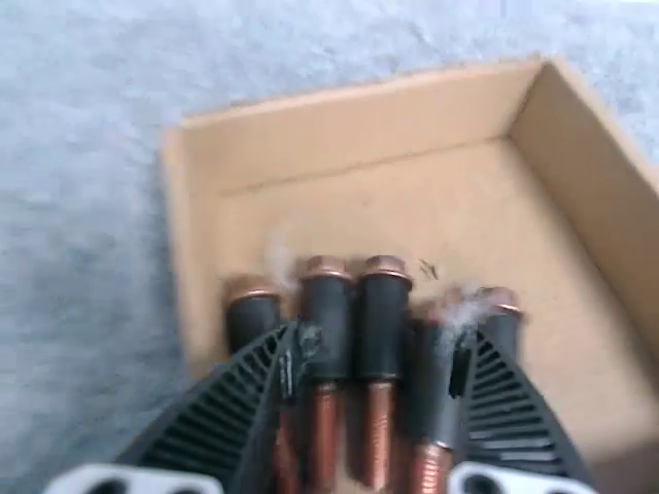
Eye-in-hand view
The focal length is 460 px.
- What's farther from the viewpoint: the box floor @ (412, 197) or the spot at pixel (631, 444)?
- the box floor @ (412, 197)
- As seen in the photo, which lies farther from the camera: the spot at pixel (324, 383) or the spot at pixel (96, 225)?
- the spot at pixel (96, 225)
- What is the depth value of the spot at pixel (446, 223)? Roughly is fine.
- 20 centimetres
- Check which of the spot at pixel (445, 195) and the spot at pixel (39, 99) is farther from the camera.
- the spot at pixel (39, 99)
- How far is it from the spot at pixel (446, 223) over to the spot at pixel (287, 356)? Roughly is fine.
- 11 centimetres
